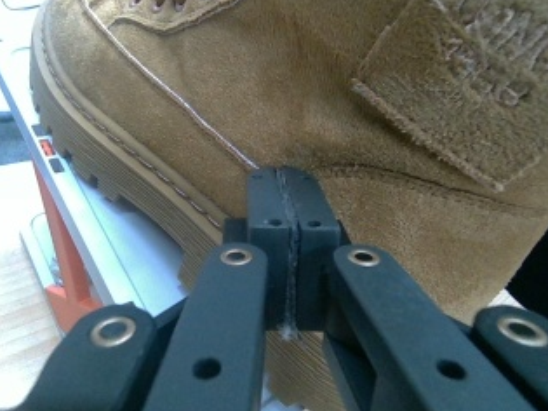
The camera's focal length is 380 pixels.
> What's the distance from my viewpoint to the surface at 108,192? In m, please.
roughly 0.161 m
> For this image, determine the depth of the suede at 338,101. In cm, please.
roughly 12.2 cm
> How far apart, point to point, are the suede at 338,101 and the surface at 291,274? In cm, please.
roughly 6.1 cm
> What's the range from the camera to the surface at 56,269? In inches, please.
roughly 11.8 in
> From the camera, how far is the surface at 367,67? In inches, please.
roughly 4.4 in
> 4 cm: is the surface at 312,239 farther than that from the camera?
yes
